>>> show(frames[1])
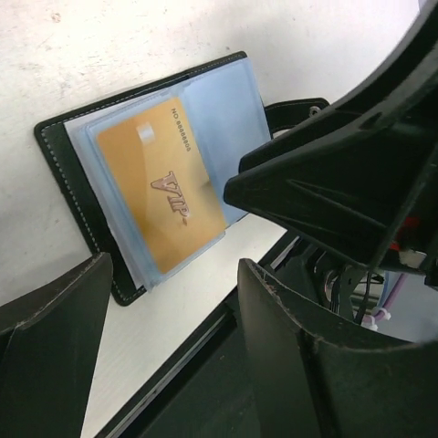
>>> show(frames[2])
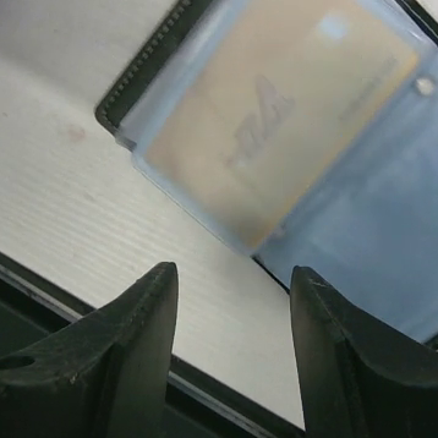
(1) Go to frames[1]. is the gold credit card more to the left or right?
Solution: Left.
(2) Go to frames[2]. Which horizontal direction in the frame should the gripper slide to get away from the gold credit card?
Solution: Left.
